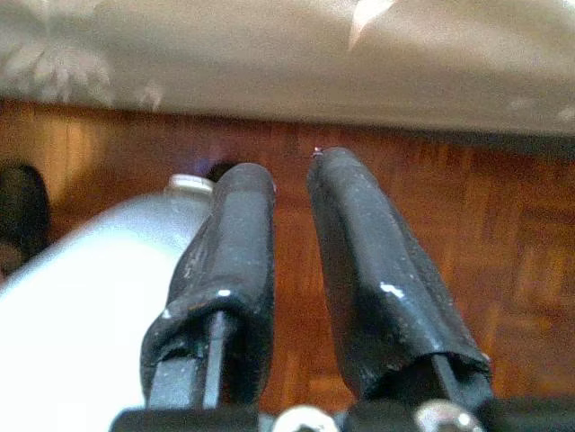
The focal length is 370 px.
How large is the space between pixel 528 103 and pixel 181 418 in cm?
29.2

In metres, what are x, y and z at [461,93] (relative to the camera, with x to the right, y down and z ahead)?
(0.117, -0.082, 0.241)

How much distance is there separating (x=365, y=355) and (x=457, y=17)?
21.2 centimetres

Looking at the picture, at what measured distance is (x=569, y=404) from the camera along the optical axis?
0.051 metres

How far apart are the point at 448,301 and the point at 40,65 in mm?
315

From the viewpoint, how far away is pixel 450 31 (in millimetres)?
208

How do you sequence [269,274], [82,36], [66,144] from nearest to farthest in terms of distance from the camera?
[269,274], [82,36], [66,144]

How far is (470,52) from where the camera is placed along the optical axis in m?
0.216

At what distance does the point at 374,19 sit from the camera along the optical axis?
0.206 meters

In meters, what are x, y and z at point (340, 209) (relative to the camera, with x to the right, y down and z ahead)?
(0.010, -0.001, 0.068)

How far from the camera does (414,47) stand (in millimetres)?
215

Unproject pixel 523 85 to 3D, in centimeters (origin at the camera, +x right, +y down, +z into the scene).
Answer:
(15.3, -8.4, 23.2)

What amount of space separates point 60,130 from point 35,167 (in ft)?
0.289

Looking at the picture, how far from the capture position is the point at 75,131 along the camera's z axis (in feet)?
1.998

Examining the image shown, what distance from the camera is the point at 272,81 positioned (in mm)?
247

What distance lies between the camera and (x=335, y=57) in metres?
0.222

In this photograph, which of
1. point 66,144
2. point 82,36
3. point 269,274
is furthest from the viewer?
point 66,144

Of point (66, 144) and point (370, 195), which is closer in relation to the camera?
point (370, 195)

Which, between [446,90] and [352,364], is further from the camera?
[446,90]

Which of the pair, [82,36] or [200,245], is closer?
[200,245]

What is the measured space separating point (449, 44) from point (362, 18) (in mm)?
55

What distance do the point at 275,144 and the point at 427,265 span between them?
0.573 metres

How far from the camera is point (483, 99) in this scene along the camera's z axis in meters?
0.248
